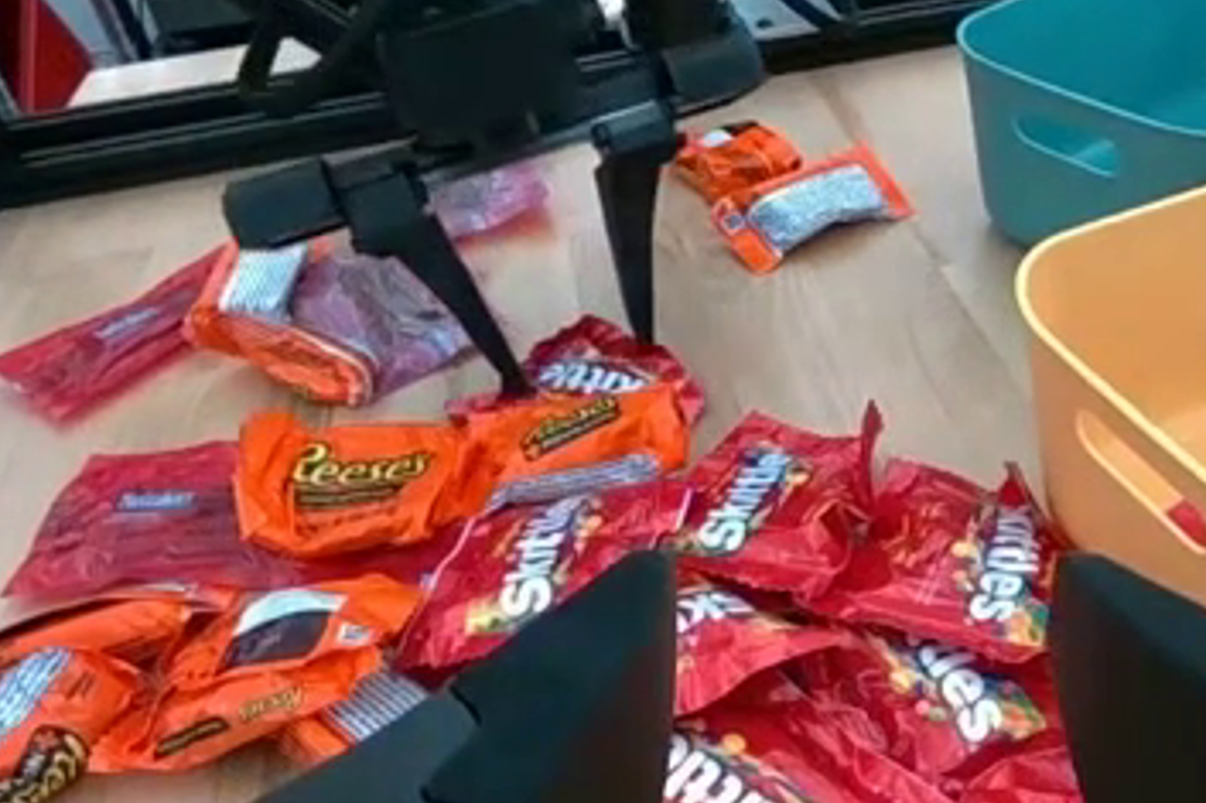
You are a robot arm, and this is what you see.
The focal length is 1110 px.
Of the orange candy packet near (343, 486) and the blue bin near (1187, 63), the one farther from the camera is the blue bin.
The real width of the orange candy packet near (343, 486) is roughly 6 cm.
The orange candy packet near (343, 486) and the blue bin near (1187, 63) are 42 cm apart.
